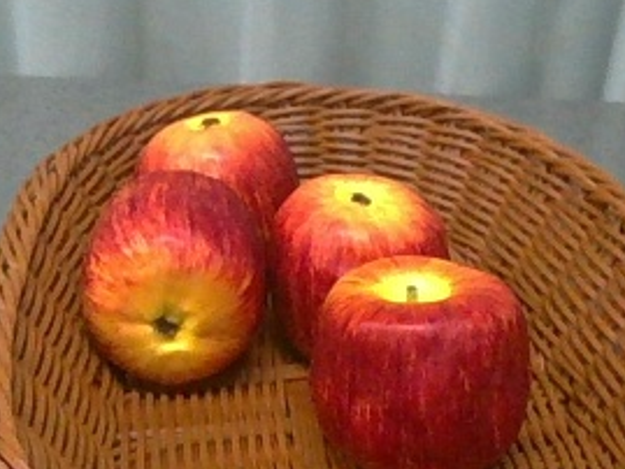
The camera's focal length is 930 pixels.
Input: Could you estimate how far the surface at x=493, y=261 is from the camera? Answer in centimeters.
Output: 41.2
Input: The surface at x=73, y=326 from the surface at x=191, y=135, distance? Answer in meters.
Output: 0.099
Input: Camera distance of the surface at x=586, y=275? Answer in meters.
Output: 0.362
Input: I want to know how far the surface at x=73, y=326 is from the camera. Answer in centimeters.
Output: 31.5
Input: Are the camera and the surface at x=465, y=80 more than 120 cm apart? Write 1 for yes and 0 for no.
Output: 0
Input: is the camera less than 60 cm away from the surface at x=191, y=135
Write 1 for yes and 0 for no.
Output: 1
